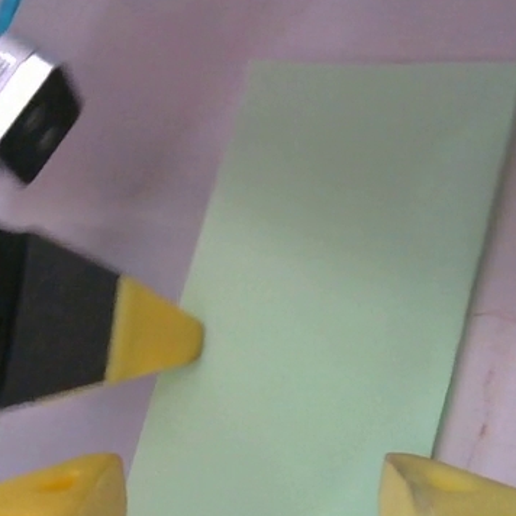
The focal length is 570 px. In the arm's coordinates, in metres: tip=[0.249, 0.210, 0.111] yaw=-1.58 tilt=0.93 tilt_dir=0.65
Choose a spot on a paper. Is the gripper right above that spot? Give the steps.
Paper: at (339, 250)
Going straight down, the gripper lands at: (466, 450)
Offset right in the picture ≈ -0.042 m
Offset up in the picture ≈ 0.070 m
Picture right, in the arm's axes = (cos(yaw), sin(yaw)) = (cos(-1.58), sin(-1.58)) = (-0.009, -1.000)
Picture up, in the arm's axes = (-sin(yaw), cos(yaw)) = (1.000, -0.009)
Move = offset right × picture right + offset up × picture up = -0.042 × (-0.009, -1.000) + 0.070 × (1.000, -0.009) = (0.070, 0.041) m
New position = tip + move = (0.249, 0.210) + (0.070, 0.041) = (0.319, 0.251) m
Length of the move = √(0.070² + 0.041²) = 0.081 m
Lined up (within 0.02 m)? 0.081 ≥ 0.02, so no
